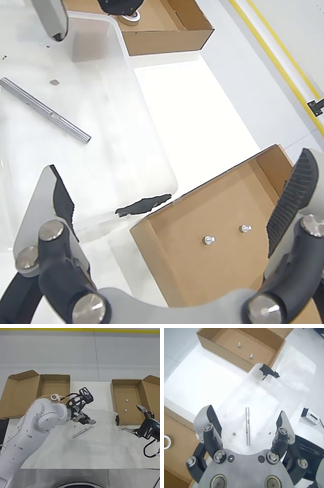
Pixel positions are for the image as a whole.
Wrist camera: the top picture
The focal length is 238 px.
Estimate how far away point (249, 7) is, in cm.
203.7
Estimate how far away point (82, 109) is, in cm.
38.4
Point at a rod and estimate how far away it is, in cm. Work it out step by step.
Location: (45, 108)
Opposite edges: (0, 79), (89, 141)
Apparent size = √((89 - 0)² + (141 - 79)²) = 108 px
Physical size ≈ 15.4 cm
Distance = focal length · physical size / apparent size = 238 · 15.4 / 108 = 33.9 cm
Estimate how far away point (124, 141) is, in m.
0.395
